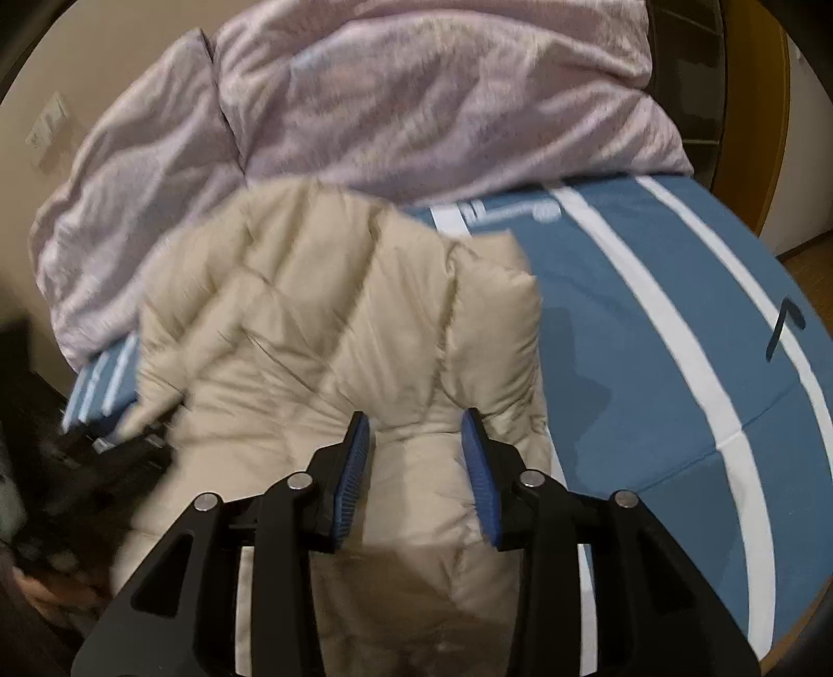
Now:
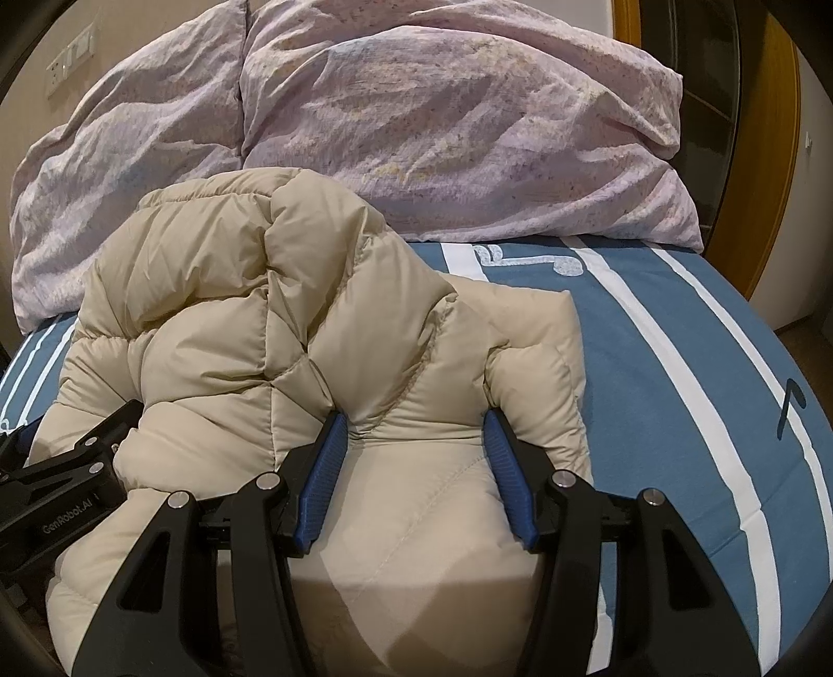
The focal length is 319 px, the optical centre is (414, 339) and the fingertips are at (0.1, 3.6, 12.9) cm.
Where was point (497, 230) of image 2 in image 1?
[477, 188]
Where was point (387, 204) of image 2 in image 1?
[377, 186]
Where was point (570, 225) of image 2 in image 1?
[546, 170]
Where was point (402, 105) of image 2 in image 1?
[367, 99]
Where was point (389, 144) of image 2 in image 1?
[365, 135]
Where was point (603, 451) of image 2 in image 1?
[578, 379]
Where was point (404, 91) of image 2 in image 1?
[365, 86]
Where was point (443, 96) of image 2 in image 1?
[400, 82]
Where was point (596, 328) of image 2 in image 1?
[571, 265]
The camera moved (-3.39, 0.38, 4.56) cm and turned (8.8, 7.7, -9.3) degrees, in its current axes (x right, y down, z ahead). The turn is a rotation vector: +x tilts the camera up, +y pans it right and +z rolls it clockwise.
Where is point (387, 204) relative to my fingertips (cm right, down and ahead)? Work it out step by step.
In image 1: (377, 186)
Lens distortion: small
Corrected for the turn = (377, 186) rotated by (-8.8, -7.7, 9.3) degrees = (357, 233)
Shift in x = 357 − 387 = -30 px
Pixels from centre = 357 − 414 = -57 px
Depth = (focal length × move right − pixels from centre × move ahead) ÷ shift = (319 × (-3.39) − (-57) × 4.56) ÷ (-30) = (-1081.41 − (-259.92)) ÷ (-30) = -821.49 ÷ (-30) = 27.4 cm
Right of the camera ≈ -2.5 cm
Down from the camera ≈ -12.4 cm
Offset = (right, down, depth) − fingertips = (-2.5, -12.4, 27.4) − (0.1, 3.6, 12.9) = (-2.6, -16.0, 14.5) cm
Between the fingers? no
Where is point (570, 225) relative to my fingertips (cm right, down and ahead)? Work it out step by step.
In image 1: (546, 170)
Lens distortion: too large to triangulate
Depth by eye ≈ 27.6 cm
Right of the camera ≈ 15.6 cm
Down from the camera ≈ -11.4 cm
Offset = (right, down, depth) − fingertips = (15.6, -11.4, 27.6) − (0.1, 3.6, 12.9) = (15.5, -15.0, 14.7) cm
Between the fingers? no
